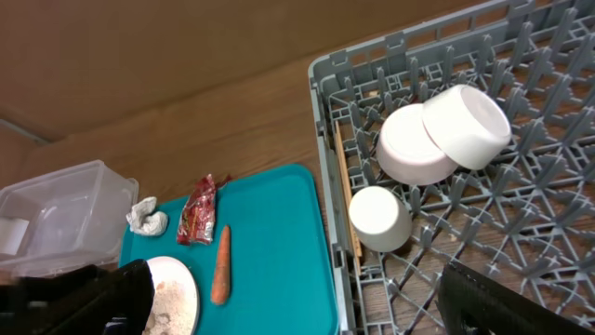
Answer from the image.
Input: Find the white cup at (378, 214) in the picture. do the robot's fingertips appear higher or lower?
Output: Lower
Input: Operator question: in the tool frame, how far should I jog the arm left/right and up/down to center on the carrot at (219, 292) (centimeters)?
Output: 11.9cm left, 30.2cm down
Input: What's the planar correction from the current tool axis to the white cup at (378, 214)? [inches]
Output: 3.7in right, 4.7in down
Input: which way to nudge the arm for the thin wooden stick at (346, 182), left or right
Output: Right
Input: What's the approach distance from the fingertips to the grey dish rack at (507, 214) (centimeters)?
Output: Roughly 26.6cm
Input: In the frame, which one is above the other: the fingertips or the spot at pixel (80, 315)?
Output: The fingertips
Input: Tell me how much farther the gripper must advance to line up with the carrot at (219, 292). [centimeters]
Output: Roughly 27.2cm
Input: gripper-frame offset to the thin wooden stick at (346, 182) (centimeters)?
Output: 8.0cm right, 15.6cm down, 36.2cm forward
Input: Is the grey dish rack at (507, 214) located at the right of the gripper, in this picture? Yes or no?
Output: Yes
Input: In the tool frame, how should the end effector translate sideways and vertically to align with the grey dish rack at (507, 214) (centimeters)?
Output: 28.0cm right, 15.2cm down
